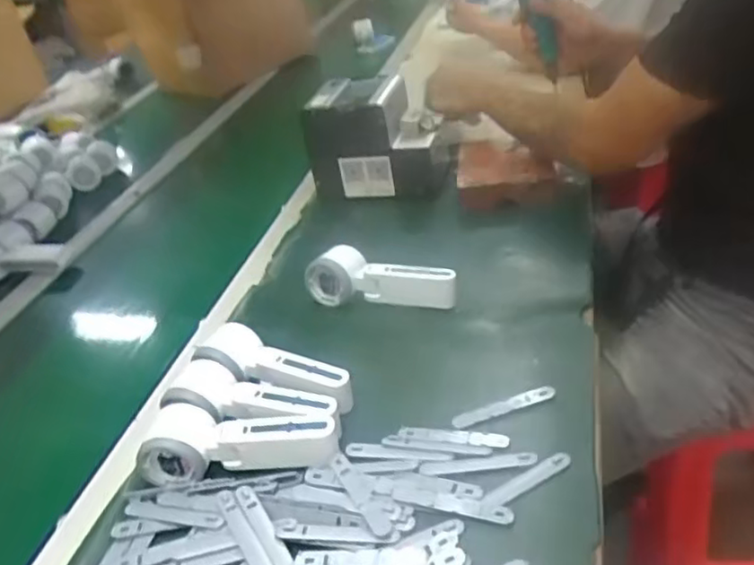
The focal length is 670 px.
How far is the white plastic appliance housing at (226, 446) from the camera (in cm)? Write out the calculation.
Endpoints: (141, 444), (338, 444)
Physical size ≈ 17.0 cm
Size in the image = 338 - 141 = 197 px
Depth = focal length · physical size / size in the image = 670 · 17.0 / 197 = 57.8 cm
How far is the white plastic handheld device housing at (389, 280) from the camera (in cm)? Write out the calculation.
Endpoints: (304, 275), (456, 279)
Physical size ≈ 17.0 cm
Size in the image = √((456 - 304)² + (279 - 275)²) = 152 px
Depth = focal length · physical size / size in the image = 670 · 17.0 / 152 = 74.9 cm
